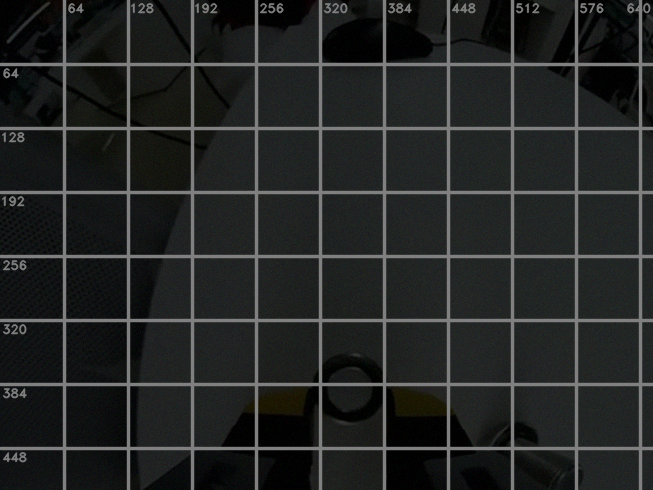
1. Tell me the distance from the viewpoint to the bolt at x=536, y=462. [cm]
6cm.
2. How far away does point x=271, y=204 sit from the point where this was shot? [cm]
17cm.
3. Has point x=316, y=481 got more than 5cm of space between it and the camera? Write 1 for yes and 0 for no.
1
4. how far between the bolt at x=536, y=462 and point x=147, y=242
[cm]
26cm.
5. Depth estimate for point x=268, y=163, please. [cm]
18cm.
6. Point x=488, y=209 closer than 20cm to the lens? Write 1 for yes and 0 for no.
1
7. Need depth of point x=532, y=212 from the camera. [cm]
15cm.
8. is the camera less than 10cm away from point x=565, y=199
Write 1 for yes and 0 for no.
0
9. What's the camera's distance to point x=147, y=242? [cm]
17cm.
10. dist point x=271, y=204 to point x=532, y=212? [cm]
17cm.
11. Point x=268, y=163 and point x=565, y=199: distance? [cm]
22cm.
